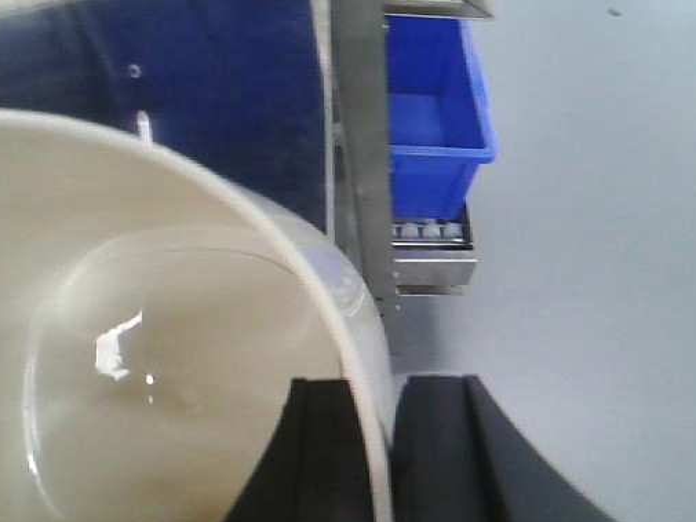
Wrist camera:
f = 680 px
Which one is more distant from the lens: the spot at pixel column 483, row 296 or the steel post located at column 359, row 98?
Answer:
The spot at pixel column 483, row 296.
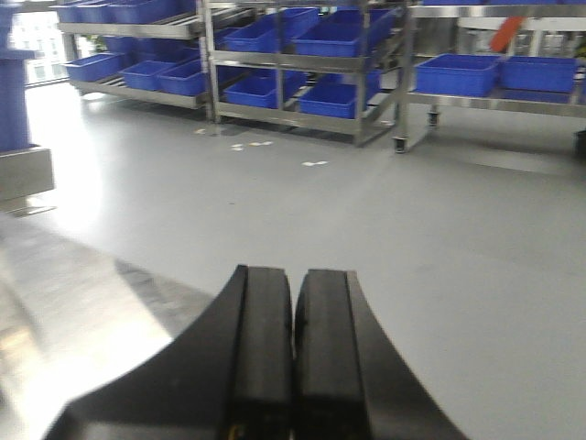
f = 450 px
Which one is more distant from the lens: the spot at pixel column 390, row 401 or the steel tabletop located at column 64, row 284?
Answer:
The steel tabletop located at column 64, row 284.
